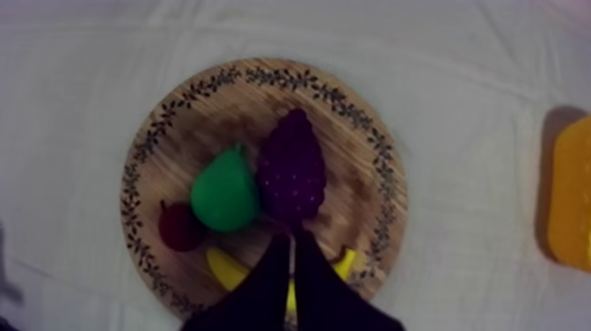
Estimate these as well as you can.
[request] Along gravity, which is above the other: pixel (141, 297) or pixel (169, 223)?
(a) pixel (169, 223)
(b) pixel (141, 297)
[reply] (a) pixel (169, 223)
